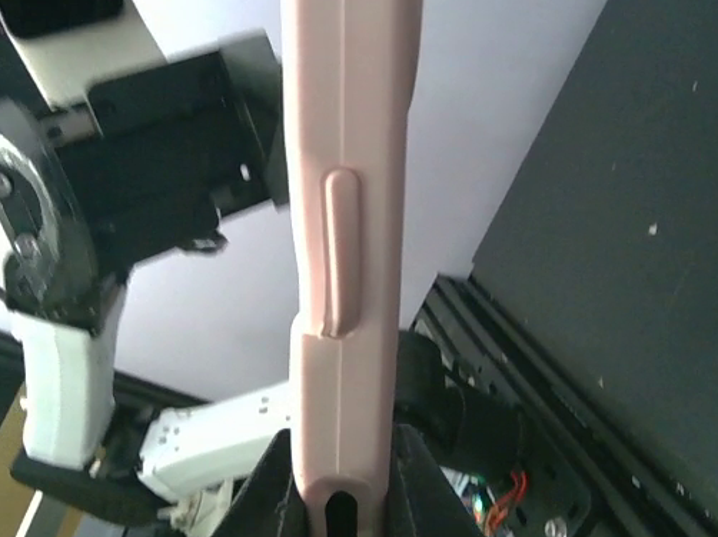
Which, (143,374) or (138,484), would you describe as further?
(143,374)

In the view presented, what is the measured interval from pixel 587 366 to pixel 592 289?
0.063 meters

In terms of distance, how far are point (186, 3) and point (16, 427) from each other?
0.634 m

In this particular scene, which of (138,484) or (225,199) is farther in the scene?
(138,484)

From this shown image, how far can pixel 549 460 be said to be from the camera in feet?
1.290

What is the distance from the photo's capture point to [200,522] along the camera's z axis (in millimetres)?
1280

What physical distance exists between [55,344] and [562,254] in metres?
0.401

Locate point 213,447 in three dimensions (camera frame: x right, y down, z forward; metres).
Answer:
(-0.113, 0.139, 0.430)

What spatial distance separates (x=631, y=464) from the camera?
1.141 feet

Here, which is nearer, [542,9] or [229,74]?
[229,74]

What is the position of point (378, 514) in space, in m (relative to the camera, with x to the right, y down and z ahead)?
(0.002, 0.030, 0.067)

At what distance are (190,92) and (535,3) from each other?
22.26 inches

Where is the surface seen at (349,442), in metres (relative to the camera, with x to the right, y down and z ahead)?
(-0.001, 0.020, 0.063)

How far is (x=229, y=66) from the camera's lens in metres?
0.205

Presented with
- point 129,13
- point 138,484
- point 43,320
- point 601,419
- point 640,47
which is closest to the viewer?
point 129,13

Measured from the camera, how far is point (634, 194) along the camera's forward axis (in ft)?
1.428

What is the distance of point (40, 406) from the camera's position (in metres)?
0.377

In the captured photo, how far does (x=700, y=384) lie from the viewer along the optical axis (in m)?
0.322

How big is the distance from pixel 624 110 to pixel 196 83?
0.407 m

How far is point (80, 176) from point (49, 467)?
0.330 metres

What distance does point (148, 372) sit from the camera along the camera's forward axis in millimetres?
742

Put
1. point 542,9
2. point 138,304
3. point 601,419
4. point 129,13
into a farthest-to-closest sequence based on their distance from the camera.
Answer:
point 138,304
point 542,9
point 601,419
point 129,13

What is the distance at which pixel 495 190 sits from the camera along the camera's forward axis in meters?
0.709
